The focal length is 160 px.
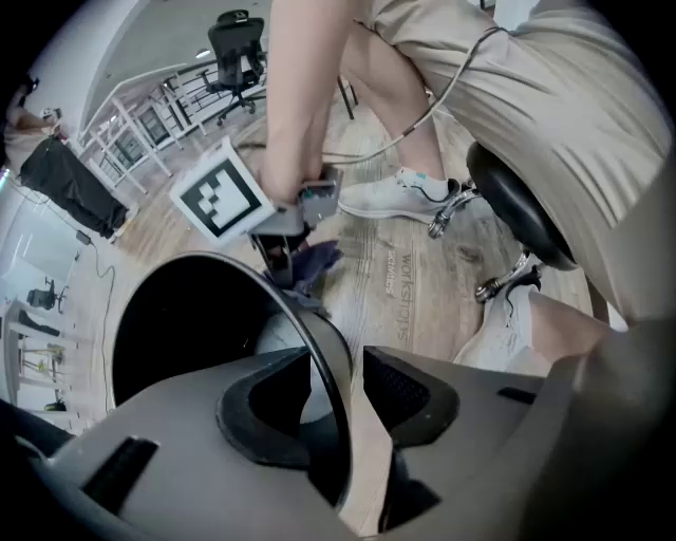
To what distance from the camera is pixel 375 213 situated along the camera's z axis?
40.7 cm

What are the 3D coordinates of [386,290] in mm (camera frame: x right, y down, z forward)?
(99, 44, 333)

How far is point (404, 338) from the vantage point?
28.9cm

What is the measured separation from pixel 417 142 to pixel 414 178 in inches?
3.00

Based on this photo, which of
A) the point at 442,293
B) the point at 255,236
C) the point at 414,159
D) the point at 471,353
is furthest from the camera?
the point at 442,293

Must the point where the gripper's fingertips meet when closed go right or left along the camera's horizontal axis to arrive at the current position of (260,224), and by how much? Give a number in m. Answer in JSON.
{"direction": "left", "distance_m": 0.082}

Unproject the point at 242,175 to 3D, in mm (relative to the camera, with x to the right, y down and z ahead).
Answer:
(-76, -73, 103)

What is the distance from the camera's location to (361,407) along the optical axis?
0.241 m

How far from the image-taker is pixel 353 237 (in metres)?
0.393

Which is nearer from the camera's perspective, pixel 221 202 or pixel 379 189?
pixel 221 202

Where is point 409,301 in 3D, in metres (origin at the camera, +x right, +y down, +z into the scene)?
(0.147, 0.068, 0.319)

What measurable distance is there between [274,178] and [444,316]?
38.1 cm

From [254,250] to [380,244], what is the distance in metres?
0.326

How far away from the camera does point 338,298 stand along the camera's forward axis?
0.331 metres

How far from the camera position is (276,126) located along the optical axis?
12.0 centimetres

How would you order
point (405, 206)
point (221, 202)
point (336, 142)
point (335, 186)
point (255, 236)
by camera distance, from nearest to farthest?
point (221, 202)
point (255, 236)
point (335, 186)
point (405, 206)
point (336, 142)

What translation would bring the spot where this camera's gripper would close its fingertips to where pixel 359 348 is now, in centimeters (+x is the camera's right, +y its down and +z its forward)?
(3.0, 9.8, 17.8)

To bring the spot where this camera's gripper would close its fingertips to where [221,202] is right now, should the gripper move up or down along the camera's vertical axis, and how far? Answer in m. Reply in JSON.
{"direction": "up", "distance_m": 0.108}

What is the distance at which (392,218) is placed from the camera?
16.27 inches

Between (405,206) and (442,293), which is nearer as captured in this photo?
(442,293)

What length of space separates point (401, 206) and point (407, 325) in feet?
0.925

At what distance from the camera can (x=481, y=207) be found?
1.392 feet

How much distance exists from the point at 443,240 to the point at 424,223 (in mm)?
69

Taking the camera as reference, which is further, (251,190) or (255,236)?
(255,236)

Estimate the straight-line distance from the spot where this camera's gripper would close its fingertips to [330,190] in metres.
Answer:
0.162

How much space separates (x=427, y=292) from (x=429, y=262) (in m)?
0.076

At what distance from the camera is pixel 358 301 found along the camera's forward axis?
32.6cm
